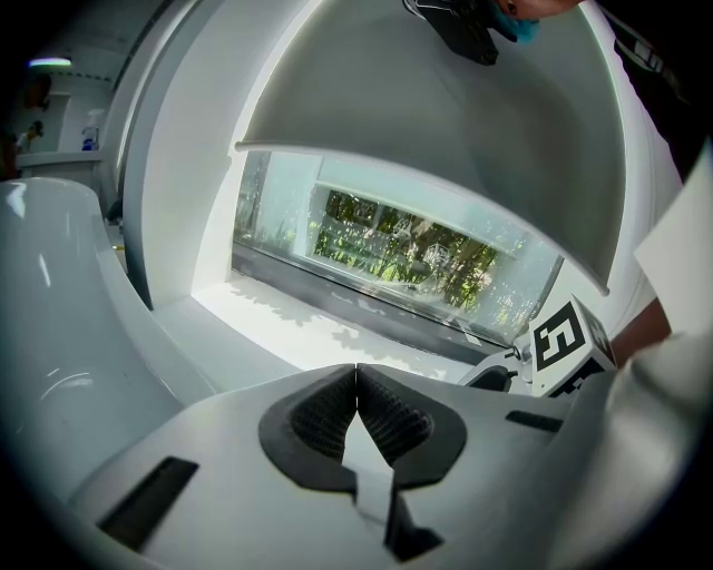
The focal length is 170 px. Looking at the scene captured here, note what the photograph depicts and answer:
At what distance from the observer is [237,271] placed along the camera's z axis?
0.43 metres

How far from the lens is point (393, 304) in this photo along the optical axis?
0.43 meters

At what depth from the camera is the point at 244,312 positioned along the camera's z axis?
300 millimetres

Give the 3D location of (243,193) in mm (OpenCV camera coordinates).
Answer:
(-481, -384, 579)

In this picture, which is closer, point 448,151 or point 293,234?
point 448,151

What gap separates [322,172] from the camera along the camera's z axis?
0.54 metres

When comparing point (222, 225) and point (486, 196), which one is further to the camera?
point (222, 225)

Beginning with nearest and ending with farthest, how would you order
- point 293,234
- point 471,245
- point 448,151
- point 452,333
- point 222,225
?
point 448,151
point 222,225
point 452,333
point 471,245
point 293,234

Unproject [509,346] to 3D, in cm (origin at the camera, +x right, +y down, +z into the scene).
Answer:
(46.9, 19.5, 39.6)

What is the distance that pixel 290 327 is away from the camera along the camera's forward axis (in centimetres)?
31.1

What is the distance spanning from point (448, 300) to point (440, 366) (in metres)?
0.29

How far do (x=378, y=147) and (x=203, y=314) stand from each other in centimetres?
40.3

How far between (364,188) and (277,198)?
33.5 centimetres

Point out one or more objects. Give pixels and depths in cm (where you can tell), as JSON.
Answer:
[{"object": "sunlit ledge", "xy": [279, 316], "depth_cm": 32.8}, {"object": "bathtub", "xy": [49, 334]}]

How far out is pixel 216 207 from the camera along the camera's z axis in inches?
10.54

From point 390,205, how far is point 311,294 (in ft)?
1.29

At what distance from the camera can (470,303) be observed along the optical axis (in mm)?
540

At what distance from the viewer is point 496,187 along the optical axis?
16.6 centimetres
